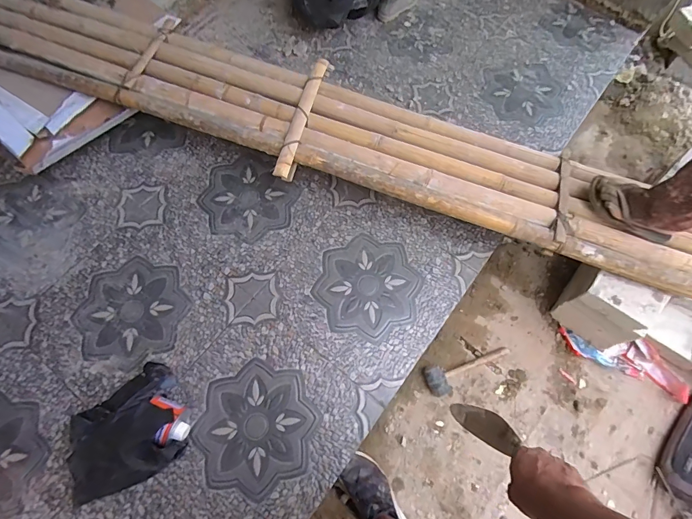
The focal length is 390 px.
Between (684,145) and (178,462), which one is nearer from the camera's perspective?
(178,462)

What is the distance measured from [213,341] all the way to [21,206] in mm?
785

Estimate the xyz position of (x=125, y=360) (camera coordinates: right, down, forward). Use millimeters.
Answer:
(-625, 286, 1109)

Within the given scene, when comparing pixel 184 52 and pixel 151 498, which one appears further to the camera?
pixel 184 52

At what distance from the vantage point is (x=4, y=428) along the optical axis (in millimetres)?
1062

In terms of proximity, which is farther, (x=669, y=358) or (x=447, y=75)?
(x=447, y=75)

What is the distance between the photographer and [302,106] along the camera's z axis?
115.6 centimetres

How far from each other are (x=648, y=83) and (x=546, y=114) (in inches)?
23.81

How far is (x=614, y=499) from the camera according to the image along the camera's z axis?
115.7 cm

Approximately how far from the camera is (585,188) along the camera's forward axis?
108.3cm

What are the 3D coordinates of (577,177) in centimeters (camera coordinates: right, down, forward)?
(67.2, -24.0, 110.9)

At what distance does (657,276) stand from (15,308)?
1823 millimetres

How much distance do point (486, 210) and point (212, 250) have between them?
0.834m

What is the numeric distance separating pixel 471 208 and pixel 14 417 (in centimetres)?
137.3

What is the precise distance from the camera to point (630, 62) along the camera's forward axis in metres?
1.706

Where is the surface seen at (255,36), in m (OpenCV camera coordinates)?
(-0.356, -0.881, 1.490)

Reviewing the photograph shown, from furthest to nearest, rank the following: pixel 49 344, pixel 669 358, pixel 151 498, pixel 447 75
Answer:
pixel 447 75 > pixel 669 358 > pixel 49 344 > pixel 151 498

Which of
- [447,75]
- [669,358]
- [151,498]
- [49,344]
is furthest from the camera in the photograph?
[447,75]

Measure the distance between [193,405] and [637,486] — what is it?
51.54 inches

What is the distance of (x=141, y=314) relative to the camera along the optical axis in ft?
3.815

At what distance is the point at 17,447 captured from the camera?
3.412 ft

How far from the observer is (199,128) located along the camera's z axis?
116.4 centimetres

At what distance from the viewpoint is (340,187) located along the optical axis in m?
1.294
